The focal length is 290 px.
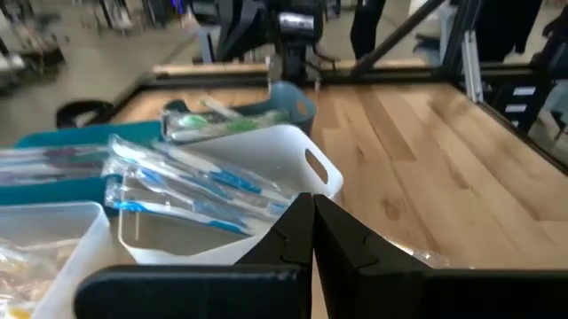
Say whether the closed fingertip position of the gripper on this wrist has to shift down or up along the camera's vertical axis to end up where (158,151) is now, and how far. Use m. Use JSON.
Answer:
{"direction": "up", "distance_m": 0.031}

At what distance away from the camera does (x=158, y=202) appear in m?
0.267

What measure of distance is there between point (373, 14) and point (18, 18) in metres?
5.345

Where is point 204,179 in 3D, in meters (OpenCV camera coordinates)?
(-0.087, 0.019, 0.307)

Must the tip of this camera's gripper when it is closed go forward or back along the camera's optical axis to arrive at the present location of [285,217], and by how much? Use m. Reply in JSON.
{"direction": "back", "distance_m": 0.026}

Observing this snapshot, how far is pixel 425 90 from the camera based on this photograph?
65.0 centimetres

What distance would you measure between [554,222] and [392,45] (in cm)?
45.3

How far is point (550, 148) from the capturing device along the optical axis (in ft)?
1.477

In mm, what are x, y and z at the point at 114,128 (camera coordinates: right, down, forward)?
(-243, -47, 403)

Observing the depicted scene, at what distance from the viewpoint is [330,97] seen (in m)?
0.632

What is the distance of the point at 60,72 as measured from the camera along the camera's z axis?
12.302 feet

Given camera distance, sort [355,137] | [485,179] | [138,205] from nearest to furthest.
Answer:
[138,205] → [485,179] → [355,137]

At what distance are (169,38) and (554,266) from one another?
555.0 cm

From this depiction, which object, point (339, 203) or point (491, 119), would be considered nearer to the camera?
point (339, 203)

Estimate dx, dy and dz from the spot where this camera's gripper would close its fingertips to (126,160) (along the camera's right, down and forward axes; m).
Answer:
(-0.171, -0.020, 0.178)

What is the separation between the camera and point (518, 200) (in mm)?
358

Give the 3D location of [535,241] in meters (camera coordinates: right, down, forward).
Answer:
(0.269, 0.086, 0.306)

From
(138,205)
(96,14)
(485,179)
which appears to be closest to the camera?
(138,205)

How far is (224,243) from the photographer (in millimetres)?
312

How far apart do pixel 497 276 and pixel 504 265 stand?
1.075 feet

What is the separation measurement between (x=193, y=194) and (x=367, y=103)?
440 mm

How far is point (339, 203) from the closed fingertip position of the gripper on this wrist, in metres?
0.262

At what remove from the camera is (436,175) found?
402 millimetres

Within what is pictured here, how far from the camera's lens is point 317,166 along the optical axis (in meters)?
0.375

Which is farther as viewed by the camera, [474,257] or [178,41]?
[178,41]

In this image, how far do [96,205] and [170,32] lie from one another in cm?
577.8
